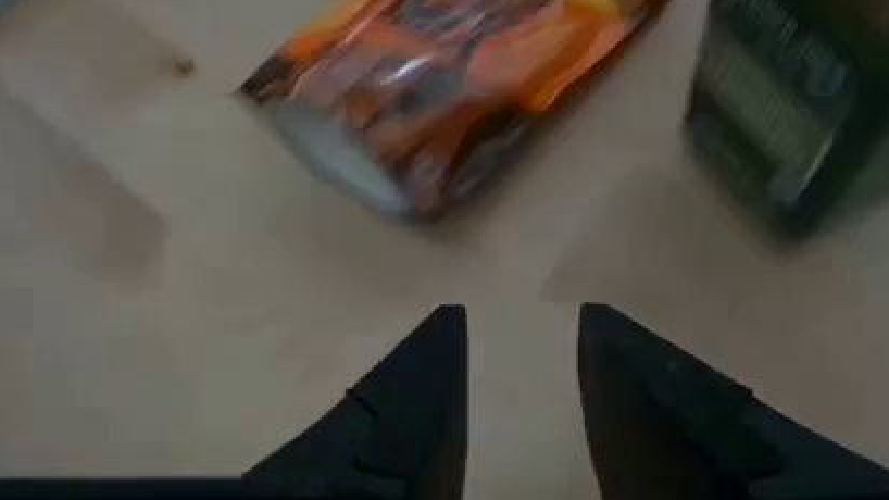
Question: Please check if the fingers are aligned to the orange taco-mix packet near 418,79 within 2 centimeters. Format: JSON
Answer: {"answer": false}

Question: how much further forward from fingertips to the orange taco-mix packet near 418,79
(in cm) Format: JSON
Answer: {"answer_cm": 8.0}

